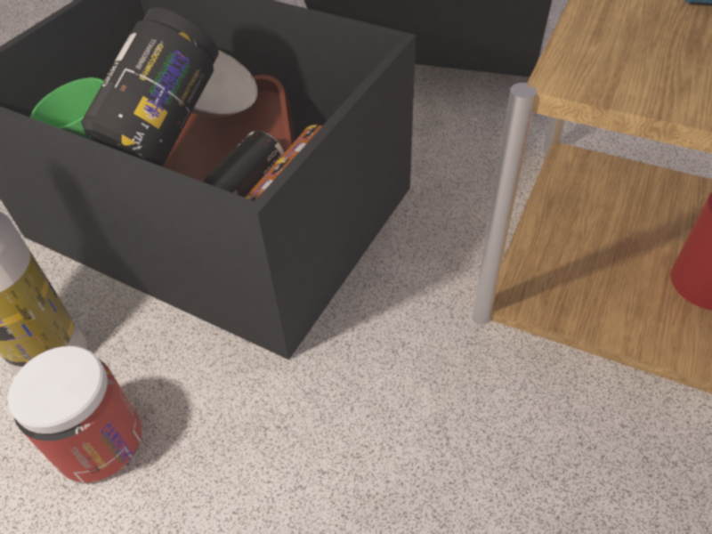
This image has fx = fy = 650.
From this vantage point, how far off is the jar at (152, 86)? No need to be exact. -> The jar at (152, 86) sits 0.61 m from the camera.
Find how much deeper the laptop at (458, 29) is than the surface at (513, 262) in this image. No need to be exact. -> How much farther the laptop at (458, 29) is than the surface at (513, 262) from the camera: 0.18 m.
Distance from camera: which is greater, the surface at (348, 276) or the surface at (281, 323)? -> Of the two, the surface at (348, 276) and the surface at (281, 323), the farther is the surface at (348, 276).
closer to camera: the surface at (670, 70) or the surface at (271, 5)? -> Between the surface at (670, 70) and the surface at (271, 5), the lens is nearest to the surface at (670, 70).
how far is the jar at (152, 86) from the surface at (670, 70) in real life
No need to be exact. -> Taking depth into account, the surface at (670, 70) and the jar at (152, 86) are 0.45 m apart.
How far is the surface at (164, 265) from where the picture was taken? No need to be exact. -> From the viewpoint of this photo, the surface at (164, 265) is 0.68 m away.
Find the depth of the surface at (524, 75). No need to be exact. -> In this image, the depth of the surface at (524, 75) is roughly 1.01 m.
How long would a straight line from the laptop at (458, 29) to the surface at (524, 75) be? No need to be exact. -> As the crow flies, the laptop at (458, 29) to the surface at (524, 75) is 0.15 m.
